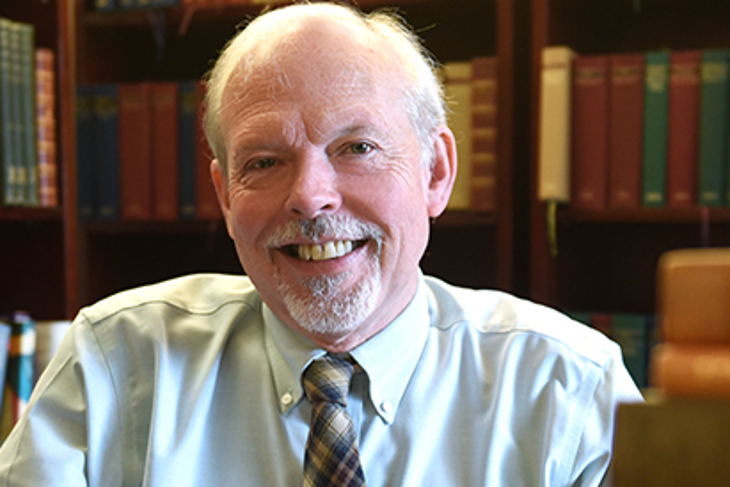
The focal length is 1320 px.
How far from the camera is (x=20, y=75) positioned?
2.49 metres

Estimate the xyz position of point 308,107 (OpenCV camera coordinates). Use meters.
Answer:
(-0.06, -0.15, 1.50)

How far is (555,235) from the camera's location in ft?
8.33

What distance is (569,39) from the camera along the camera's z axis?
2660 mm

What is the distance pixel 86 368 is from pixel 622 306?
166cm

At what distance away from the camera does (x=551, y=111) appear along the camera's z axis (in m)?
2.51

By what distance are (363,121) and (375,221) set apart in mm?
115

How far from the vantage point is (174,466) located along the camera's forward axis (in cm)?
140

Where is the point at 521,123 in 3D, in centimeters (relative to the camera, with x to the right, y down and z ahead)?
(31, -24, 266)

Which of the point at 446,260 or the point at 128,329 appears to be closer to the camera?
the point at 128,329

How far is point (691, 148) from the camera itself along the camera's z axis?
2467 millimetres

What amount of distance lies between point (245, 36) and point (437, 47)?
1.41 m

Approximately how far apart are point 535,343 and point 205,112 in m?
0.52

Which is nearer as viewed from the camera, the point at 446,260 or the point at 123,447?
the point at 123,447

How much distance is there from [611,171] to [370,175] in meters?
1.11

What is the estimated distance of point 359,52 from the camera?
152 centimetres

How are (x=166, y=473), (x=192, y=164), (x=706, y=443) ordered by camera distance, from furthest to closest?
(x=192, y=164) → (x=166, y=473) → (x=706, y=443)

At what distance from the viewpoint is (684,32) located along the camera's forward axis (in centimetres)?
278

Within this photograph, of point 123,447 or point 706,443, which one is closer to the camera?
point 706,443

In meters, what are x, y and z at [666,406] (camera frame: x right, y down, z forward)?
(0.12, 0.07, 0.53)

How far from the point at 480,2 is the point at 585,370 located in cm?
144

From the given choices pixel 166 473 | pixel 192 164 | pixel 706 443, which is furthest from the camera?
pixel 192 164

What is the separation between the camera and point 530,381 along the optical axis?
4.81 ft
